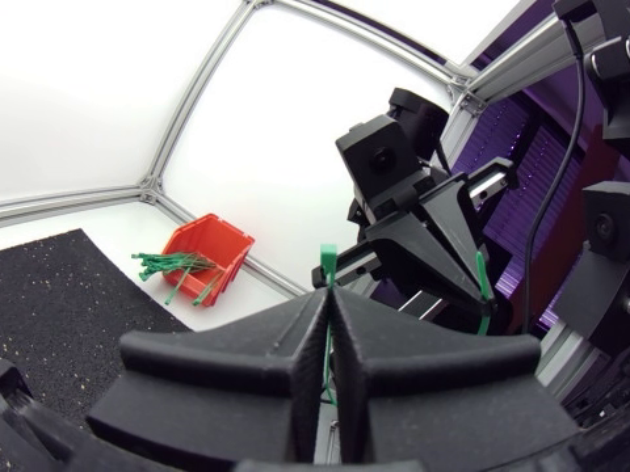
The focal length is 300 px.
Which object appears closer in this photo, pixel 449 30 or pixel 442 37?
pixel 449 30

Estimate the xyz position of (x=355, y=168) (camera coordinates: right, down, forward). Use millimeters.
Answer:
(26, -44, 189)

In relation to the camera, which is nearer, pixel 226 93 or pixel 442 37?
pixel 442 37

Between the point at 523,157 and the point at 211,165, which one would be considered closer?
the point at 211,165

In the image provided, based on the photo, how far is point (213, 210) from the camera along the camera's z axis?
2.863ft

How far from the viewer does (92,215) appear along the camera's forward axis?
605mm

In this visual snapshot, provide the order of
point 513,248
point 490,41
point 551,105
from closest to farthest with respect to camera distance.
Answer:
point 490,41, point 551,105, point 513,248

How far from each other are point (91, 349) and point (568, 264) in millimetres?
2645

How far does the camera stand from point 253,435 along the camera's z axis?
3.1 cm

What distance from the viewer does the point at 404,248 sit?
0.157 metres

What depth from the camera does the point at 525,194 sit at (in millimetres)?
2198

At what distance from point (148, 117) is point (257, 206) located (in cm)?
42.3

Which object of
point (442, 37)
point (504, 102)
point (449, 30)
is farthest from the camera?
point (504, 102)

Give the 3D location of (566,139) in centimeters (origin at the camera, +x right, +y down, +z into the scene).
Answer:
(232.7, -84.9, 191.7)

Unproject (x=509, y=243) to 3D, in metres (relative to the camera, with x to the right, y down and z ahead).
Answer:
(1.783, 0.097, 2.318)

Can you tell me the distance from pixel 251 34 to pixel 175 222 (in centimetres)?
62.6

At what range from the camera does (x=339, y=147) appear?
19.0cm

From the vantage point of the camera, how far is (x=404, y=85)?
0.716 m

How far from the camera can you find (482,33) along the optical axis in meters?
0.429

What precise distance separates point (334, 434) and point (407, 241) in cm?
42.0

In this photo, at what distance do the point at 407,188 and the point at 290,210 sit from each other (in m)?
0.664

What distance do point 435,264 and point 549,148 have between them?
116.89 inches

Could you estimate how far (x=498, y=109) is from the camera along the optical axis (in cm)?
210.6
